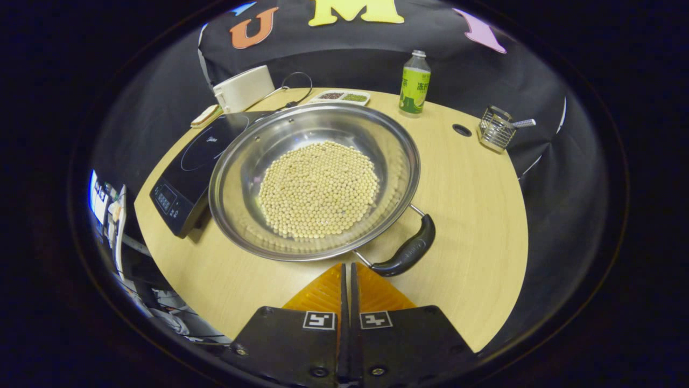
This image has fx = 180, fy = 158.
Need depth of the surface at (x=464, y=203) from the camera.
Answer:
About 22.8cm.
Camera-to-surface at (x=400, y=218) range?
Answer:
About 22.5cm.
Tell me which of the surface at (x=365, y=95) and the surface at (x=424, y=270) sits nearer to the lens.
Answer:
The surface at (x=424, y=270).
Which is the far one, the surface at (x=327, y=127) or the surface at (x=477, y=123)?
Answer:
The surface at (x=477, y=123).
Find the distance between the surface at (x=296, y=268) and the camera.
Answer:
About 19.4cm.
